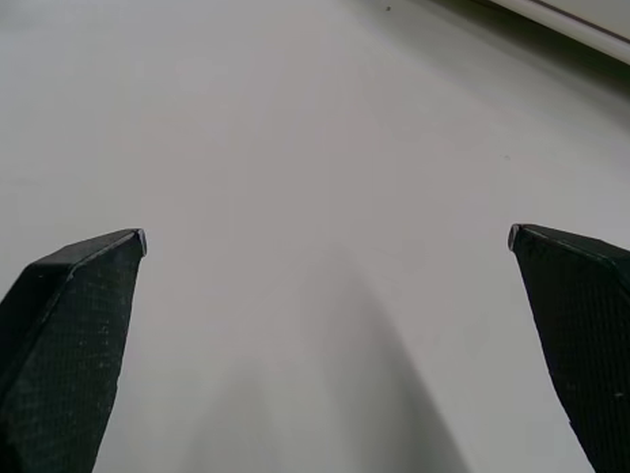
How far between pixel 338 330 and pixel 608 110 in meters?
0.202

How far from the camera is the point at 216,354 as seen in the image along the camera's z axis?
13.2 centimetres

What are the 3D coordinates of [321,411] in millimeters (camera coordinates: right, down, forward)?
(1, 39, 123)

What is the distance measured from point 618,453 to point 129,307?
3.09 inches

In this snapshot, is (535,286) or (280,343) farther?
(280,343)

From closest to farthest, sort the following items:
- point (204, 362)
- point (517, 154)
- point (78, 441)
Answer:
point (78, 441) → point (204, 362) → point (517, 154)

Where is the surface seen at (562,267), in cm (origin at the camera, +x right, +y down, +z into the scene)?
(3.9, 0.5, 8.6)

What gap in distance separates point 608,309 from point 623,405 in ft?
0.041

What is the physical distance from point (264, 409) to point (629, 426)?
0.244 feet

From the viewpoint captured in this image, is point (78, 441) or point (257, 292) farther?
point (257, 292)

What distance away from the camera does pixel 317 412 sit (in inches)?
4.82

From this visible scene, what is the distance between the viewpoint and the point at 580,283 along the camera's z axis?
8.0cm

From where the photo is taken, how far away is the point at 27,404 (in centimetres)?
6.0

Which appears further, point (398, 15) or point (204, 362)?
point (398, 15)

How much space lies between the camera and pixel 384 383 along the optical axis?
5.10 inches

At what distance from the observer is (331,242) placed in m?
0.167

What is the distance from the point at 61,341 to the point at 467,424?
90 millimetres

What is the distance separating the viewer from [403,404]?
0.126 metres

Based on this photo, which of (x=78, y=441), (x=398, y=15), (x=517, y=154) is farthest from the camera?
(x=398, y=15)

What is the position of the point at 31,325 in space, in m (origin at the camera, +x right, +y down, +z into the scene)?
(-0.034, 0.011, 0.064)

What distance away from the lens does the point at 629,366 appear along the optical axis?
0.229 feet

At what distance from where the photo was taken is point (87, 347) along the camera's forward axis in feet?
0.251

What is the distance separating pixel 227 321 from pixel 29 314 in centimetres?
7.5
